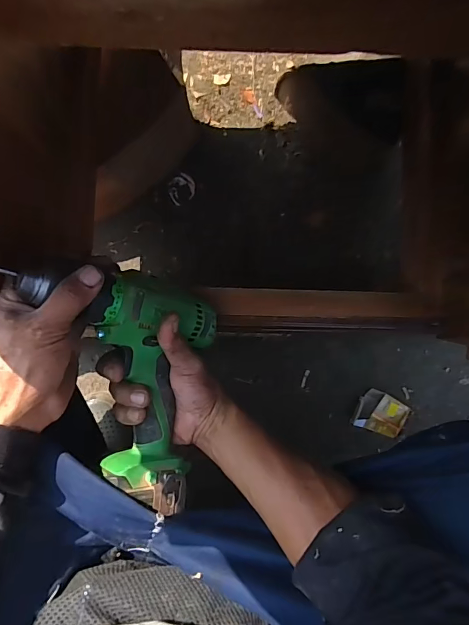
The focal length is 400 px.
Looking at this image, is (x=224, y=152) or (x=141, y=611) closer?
(x=141, y=611)

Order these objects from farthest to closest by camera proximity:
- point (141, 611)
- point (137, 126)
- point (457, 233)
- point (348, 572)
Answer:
point (137, 126)
point (457, 233)
point (141, 611)
point (348, 572)

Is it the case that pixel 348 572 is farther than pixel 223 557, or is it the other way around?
pixel 223 557

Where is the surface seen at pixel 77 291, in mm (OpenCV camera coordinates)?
(-111, -15, 285)

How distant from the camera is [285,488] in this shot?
1.030 feet

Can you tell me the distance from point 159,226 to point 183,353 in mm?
378

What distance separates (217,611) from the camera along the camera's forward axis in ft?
1.020

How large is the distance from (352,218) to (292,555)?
0.537 meters

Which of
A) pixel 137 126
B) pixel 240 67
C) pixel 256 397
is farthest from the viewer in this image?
pixel 240 67

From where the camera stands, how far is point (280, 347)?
65.5 centimetres

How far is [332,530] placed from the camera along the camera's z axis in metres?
0.275

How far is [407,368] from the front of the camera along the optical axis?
0.654 m

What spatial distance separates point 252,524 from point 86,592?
5.51 inches

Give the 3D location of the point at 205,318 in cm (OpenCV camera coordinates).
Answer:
(-2.8, 0.6, 38.0)

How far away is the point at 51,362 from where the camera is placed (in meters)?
0.275

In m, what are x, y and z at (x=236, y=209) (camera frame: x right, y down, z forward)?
(0.002, -0.172, 0.682)

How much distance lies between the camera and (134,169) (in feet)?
1.946

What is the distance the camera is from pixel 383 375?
25.67 inches

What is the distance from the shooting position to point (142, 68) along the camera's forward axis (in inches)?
22.25

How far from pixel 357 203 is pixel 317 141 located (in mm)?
119

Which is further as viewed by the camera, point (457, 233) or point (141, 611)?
point (457, 233)

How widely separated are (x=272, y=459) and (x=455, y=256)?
279 mm

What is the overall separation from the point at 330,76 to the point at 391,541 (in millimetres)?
618
